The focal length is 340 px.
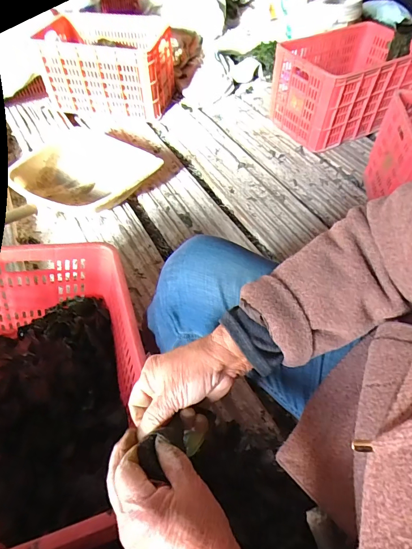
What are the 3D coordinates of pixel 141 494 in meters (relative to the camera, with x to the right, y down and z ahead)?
(-0.046, 0.157, 0.244)

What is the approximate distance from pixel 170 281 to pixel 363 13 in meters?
2.014

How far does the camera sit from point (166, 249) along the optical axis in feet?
3.698

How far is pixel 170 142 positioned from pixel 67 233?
64.5 centimetres

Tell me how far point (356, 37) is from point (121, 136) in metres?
1.260

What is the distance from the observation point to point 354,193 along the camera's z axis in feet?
4.338

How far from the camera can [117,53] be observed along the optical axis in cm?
136.0

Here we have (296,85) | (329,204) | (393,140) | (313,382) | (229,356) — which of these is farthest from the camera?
(296,85)

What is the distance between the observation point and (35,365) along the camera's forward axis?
75.1cm

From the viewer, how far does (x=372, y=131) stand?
62.51 inches

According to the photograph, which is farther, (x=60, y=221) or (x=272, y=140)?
(x=272, y=140)

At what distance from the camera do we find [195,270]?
1.399 ft

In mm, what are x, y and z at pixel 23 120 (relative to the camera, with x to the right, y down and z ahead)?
(-859, -723, 1606)

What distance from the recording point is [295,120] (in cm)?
150.8

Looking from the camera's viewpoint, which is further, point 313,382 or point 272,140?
point 272,140

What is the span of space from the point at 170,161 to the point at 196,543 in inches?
54.21

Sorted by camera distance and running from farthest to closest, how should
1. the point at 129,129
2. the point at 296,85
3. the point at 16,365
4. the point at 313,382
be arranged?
the point at 129,129
the point at 296,85
the point at 16,365
the point at 313,382

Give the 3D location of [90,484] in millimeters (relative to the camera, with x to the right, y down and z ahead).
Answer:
(-213, 389, 632)

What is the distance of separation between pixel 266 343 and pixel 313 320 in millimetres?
49

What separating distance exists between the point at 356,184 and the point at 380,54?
34.32 inches

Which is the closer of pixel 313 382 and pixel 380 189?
pixel 313 382

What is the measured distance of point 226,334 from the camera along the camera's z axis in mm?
328

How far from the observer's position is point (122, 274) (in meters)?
0.703
